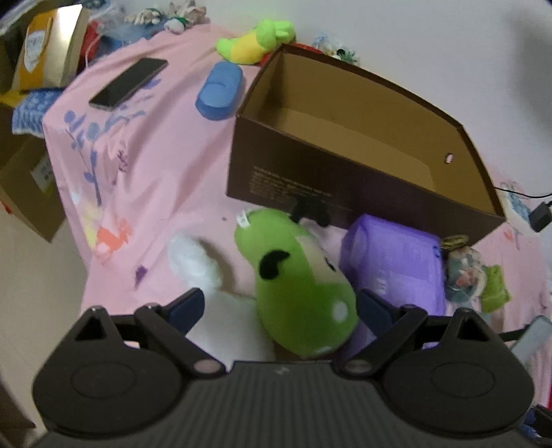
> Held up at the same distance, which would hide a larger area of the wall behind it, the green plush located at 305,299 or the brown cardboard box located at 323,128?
The brown cardboard box
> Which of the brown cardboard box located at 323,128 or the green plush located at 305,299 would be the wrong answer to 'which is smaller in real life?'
The brown cardboard box
